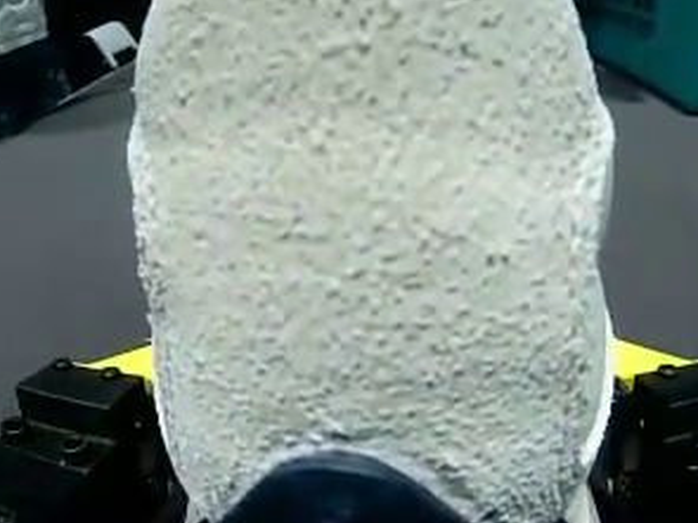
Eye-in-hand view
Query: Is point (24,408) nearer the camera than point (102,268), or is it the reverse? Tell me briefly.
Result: Point (24,408), by the look of it.
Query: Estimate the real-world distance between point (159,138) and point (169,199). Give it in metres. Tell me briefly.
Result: Straight line: 0.008 m.
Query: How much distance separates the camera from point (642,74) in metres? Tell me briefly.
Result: About 0.390 m from the camera.
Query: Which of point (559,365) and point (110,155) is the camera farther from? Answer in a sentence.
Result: Point (110,155) is the more distant one.
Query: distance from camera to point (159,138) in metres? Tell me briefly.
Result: Somewhere near 0.062 m.
